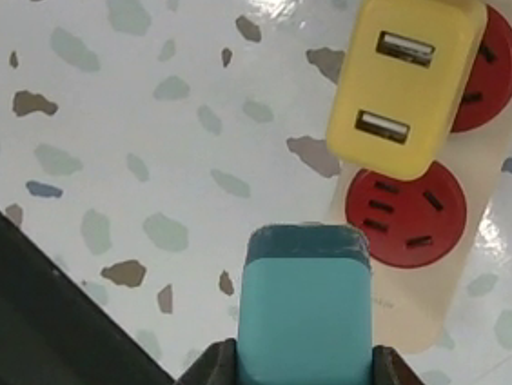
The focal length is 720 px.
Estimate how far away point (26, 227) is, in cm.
29.4
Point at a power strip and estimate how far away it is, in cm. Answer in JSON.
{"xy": [413, 296], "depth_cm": 22.9}
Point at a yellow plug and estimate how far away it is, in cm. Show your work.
Location: (416, 37)
Endpoints: (347, 58), (459, 95)
Size in pixels = √((459 − 347)² + (95 − 58)²) = 118 px
Actual size ≈ 2.6 cm
Distance from the camera = focal length × actual size ÷ size in pixels = 720 × 2.6 ÷ 118 = 15.9 cm
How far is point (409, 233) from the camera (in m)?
0.22
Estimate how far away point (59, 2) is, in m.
0.25
